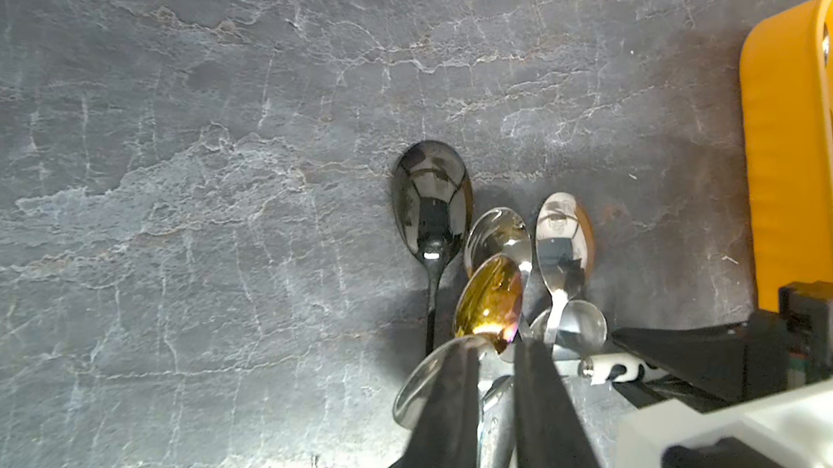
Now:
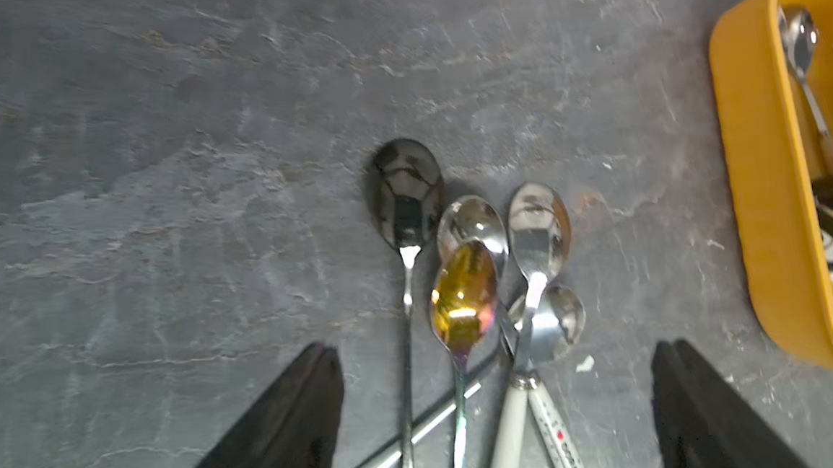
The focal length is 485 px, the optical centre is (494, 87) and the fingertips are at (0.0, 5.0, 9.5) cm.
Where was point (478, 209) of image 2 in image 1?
[512, 226]
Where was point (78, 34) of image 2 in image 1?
[80, 8]
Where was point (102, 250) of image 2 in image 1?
[108, 253]
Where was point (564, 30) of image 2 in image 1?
[599, 31]
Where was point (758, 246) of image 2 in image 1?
[772, 274]
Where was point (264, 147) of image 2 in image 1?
[285, 144]
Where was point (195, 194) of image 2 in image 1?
[209, 193]
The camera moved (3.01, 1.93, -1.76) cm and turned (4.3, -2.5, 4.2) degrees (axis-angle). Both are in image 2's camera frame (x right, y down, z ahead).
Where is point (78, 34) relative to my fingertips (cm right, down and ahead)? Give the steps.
In image 1: (80, 8)
Lens distortion: small
With the camera's turn undone = (80, 8) rotated by (-4.3, 2.5, -4.2) degrees = (115, 75)
Disparity in y = 75 - 34 = 41 px
Pixels from centre = 75 - 87 = -12 px
Depth = (focal length * move down - pixels from centre * move ahead) / disparity = (485 * 1.93 - (-12) * (-1.76)) / 41 = (936.05 - 21.12) / 41 = 914.93 / 41 = 22.3 cm
Right of the camera ≈ -19.2 cm
Down from the camera ≈ -2.3 cm
Offset = (right, down, depth) - fingertips = (-19.2, -2.3, 22.3) - (0.0, 5.0, 9.5) = (-19.2, -7.3, 12.8) cm
Between the fingers? no
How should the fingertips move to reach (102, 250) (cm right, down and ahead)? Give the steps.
In image 1: (108, 253)
Lens distortion: small
With the camera's turn undone = (108, 253) rotated by (-4.3, 2.5, -4.2) degrees = (145, 316)
Disparity in y = 316 - 250 = 66 px
Pixels from centre = 316 - 87 = 229 px
Depth = (focal length * move down - pixels from centre * move ahead) / disparity = (485 * 1.93 - 229 * (-1.76)) / 66 = (936.05 - (-403.04)) / 66 = 1339.09 / 66 = 20.3 cm
Right of the camera ≈ -16.5 cm
Down from the camera ≈ 6.4 cm
Offset = (right, down, depth) - fingertips = (-16.5, 6.4, 20.3) - (0.0, 5.0, 9.5) = (-16.5, 1.4, 10.8) cm
Between the fingers? no
